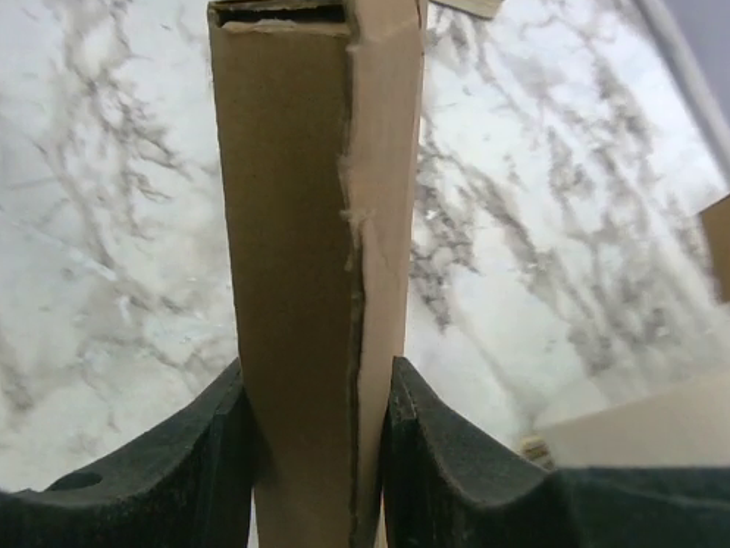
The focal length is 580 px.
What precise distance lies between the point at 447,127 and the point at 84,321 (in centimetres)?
30.5

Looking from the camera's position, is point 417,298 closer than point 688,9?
Yes

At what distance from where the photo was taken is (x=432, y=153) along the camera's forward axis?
45.6 centimetres

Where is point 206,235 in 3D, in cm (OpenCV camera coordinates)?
(-10.5, -2.5, 38.0)

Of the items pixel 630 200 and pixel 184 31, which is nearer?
pixel 184 31

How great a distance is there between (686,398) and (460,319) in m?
0.201

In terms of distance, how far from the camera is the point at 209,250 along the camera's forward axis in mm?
377

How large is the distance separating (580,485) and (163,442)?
0.228 ft

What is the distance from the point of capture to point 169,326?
0.351 meters

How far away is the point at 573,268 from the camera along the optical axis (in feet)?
1.486

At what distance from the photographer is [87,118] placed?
388 millimetres

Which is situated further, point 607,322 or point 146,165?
point 607,322

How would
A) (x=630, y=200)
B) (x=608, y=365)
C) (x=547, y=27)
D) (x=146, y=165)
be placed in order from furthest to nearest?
(x=547, y=27) → (x=630, y=200) → (x=608, y=365) → (x=146, y=165)

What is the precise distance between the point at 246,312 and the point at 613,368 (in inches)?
15.13

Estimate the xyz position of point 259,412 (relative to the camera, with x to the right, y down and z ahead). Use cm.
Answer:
(-2.2, 2.9, 12.0)

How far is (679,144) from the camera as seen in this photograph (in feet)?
1.769

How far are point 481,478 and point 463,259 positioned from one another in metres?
0.362

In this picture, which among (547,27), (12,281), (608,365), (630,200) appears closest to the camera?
(12,281)

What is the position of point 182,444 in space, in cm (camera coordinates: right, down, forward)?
(-2.8, 2.6, 8.6)

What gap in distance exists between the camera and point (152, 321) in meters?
0.349

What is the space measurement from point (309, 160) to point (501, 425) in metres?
0.335

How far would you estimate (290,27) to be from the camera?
0.085m

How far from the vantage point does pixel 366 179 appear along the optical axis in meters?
0.094
